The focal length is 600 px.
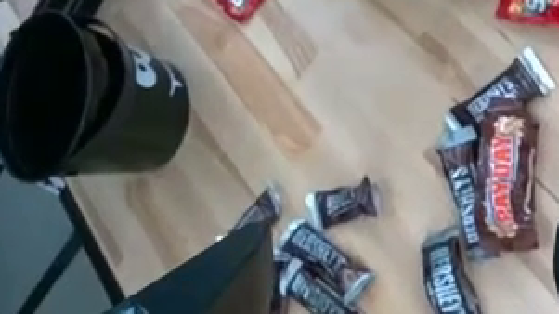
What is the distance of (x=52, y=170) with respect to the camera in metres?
0.520

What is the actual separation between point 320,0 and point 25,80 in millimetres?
281

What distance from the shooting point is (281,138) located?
1.671ft

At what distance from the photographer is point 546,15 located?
0.363 metres

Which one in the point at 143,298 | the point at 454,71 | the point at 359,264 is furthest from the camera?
the point at 359,264

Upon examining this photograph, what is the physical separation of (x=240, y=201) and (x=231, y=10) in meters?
0.173

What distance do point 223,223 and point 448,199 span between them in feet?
0.710

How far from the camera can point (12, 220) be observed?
2468 mm

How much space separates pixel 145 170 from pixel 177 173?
0.031 m

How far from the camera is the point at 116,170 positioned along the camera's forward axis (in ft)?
1.852

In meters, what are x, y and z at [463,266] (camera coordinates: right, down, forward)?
(0.123, 0.073, 0.390)

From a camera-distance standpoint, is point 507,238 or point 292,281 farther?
point 292,281

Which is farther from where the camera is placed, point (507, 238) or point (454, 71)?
point (454, 71)

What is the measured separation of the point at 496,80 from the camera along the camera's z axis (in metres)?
0.383

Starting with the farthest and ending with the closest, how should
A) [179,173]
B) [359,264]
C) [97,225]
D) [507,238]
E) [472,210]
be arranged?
1. [97,225]
2. [179,173]
3. [359,264]
4. [472,210]
5. [507,238]

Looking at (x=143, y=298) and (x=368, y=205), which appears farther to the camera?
(x=368, y=205)

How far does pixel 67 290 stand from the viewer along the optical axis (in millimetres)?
2186

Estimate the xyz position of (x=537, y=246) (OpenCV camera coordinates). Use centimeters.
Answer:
(15.8, 5.5, 35.0)

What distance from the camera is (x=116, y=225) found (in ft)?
2.108

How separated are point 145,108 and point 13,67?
0.434 feet

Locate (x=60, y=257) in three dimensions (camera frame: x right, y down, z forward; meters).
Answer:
(-0.746, 0.347, 2.231)

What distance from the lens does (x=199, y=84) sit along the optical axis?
581 mm

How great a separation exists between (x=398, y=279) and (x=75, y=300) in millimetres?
1924
